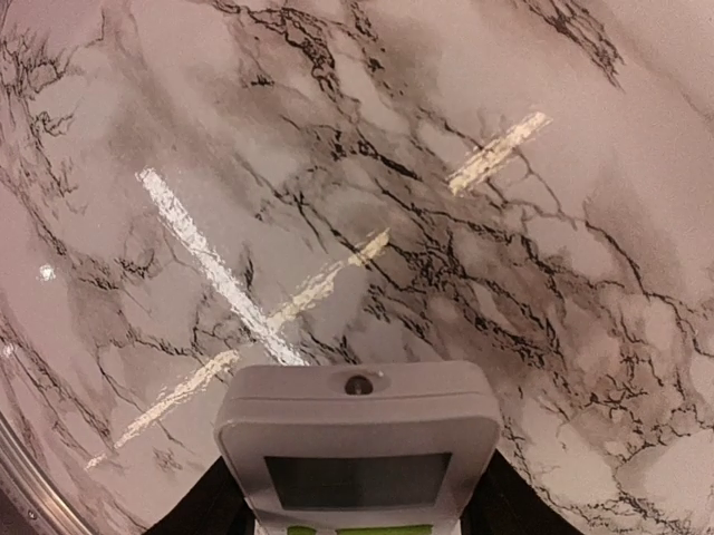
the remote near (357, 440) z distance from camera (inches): 2.3
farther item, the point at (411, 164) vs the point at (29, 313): point at (29, 313)
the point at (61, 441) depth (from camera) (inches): 6.8
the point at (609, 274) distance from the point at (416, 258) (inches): 2.5
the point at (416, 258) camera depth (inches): 4.5
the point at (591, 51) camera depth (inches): 3.6
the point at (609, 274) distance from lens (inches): 4.1
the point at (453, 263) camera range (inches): 4.4
